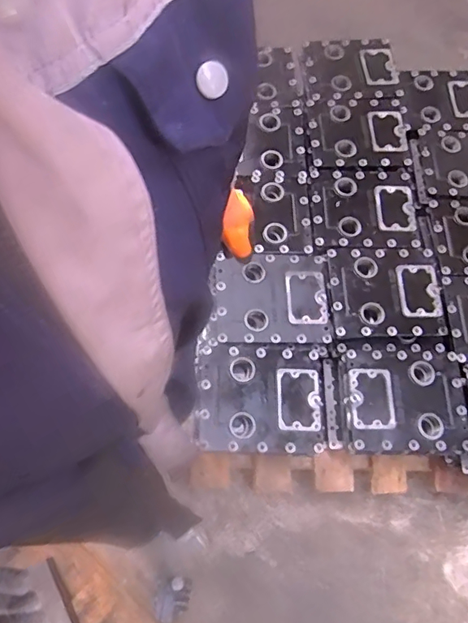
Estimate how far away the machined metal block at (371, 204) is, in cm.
118.2
